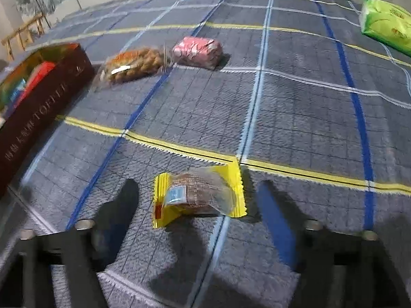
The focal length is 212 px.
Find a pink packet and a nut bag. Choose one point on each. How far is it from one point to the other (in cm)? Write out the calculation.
Pink packet: pixel (196, 52), depth ≈ 21.5 cm
Nut bag: pixel (131, 64), depth ≈ 23.1 cm
Difference in the image plane ≈ 7.7 cm
Depth difference = 23.1 − 21.5 = 1.6 cm
Distance = √(difference in the image plane² + depth difference²) = √(7.7² + 1.6²) = 7.9 cm
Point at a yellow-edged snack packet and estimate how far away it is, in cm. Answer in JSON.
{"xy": [198, 196], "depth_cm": 11.9}
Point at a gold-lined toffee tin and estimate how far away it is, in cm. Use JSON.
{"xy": [25, 114], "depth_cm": 18.2}
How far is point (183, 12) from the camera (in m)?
0.371
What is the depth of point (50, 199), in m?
0.150
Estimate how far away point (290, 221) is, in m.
0.073
